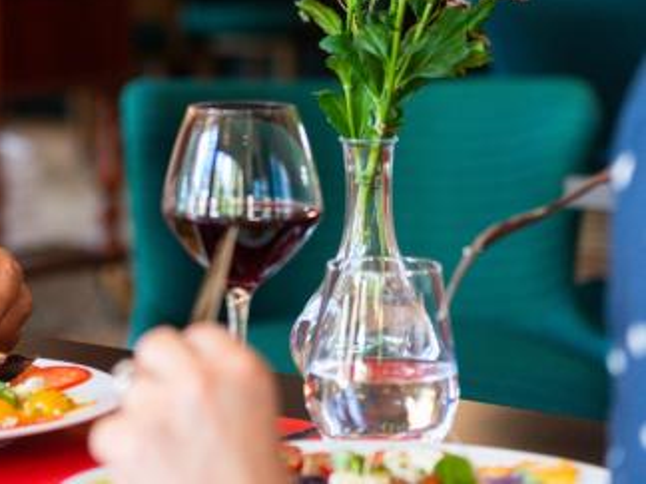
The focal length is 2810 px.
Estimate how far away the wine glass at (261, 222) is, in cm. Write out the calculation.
Endpoints: (242, 101), (242, 340)
True size ≈ 14.0 cm
Apparent size = 340 − 101 = 239 px
Distance = focal length × true size ÷ apparent size = 2810 × 14.0 ÷ 239 = 164.6 cm
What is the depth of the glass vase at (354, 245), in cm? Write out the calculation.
Endpoints: (362, 141), (299, 375)
True size ≈ 15.1 cm
Apparent size = √((362 − 299)² + (375 − 141)²) = 242 px
Distance = focal length × true size ÷ apparent size = 2810 × 15.1 ÷ 242 = 175.3 cm
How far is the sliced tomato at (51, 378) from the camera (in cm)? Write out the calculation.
Endpoints: (14, 379), (91, 378)
True size ≈ 4.7 cm
Apparent size = √((91 − 14)² + (379 − 378)²) = 77 px
Distance = focal length × true size ÷ apparent size = 2810 × 4.7 ÷ 77 = 171.5 cm
